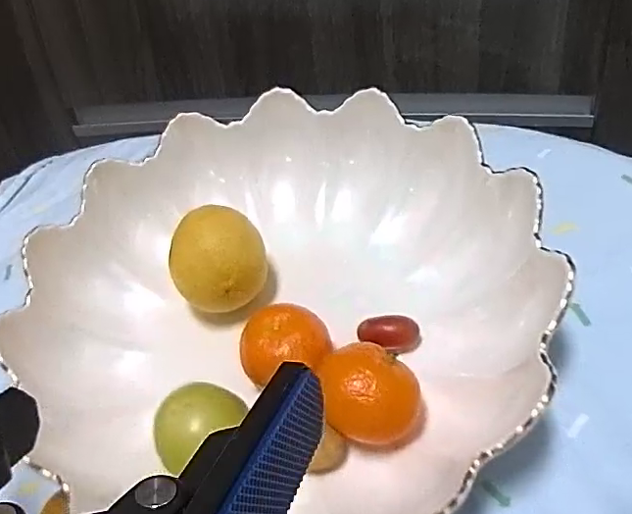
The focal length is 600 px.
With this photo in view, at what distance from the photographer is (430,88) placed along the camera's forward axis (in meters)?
0.549

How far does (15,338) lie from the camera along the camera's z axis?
0.912ft

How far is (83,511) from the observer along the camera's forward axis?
20.8 cm

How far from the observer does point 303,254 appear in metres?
0.359

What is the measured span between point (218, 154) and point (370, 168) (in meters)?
0.096

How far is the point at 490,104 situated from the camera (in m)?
0.543

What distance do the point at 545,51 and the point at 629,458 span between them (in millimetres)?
389

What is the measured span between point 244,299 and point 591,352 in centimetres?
17.9

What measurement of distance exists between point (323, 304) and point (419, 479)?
0.121 m

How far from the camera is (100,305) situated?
333 mm

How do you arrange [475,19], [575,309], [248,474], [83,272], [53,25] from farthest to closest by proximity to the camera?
[53,25], [475,19], [83,272], [575,309], [248,474]

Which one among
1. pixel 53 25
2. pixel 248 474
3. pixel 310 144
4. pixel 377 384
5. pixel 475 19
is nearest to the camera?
pixel 248 474

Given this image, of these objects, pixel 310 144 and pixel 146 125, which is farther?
pixel 146 125

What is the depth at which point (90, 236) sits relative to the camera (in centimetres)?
33.9

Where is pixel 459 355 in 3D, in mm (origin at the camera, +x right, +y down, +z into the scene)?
(68, 48, 286)

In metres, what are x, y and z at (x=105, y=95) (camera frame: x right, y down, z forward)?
(-0.242, -0.166, 0.628)

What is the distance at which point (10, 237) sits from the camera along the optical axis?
16.47 inches

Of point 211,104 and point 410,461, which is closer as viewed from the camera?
point 410,461

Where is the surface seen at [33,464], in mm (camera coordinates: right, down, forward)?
(-122, 84, 222)

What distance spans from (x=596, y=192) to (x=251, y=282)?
219 mm

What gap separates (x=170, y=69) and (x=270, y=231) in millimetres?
306

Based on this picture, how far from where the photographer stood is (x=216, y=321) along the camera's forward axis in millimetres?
334

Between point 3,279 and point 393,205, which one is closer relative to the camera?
point 393,205
